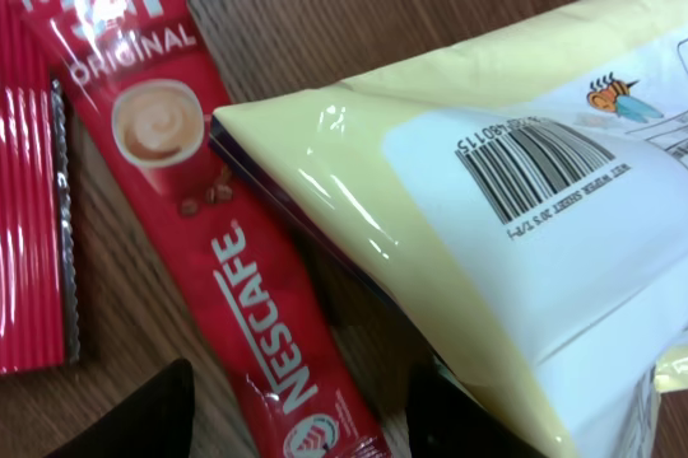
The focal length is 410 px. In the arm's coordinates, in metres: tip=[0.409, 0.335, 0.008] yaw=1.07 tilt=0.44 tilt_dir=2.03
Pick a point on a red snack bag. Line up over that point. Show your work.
Red snack bag: pixel (229, 237)
Going straight down, the gripper lands at: (298, 377)
Error right in the image ≈ -0.016 m
Error up in the image ≈ 0.033 m
Image right, in the arm's axes = (cos(yaw), sin(yaw)) = (cos(1.07), sin(1.07)) = (0.480, 0.877)
Image up, in the arm's axes = (-sin(yaw), cos(yaw)) = (-0.877, 0.480)
Move = error right × image right + error up × image up = -0.016 × (0.480, 0.877) + 0.033 × (-0.877, 0.480) = (-0.037, 0.002) m
New position = tip + move = (0.409, 0.335) + (-0.037, 0.002) = (0.372, 0.337) m
Distance to move = √((-0.037)² + 0.002²) = 0.037 m
Lined up before the move (within 0.02 m)? 0.037 ≥ 0.02, so no
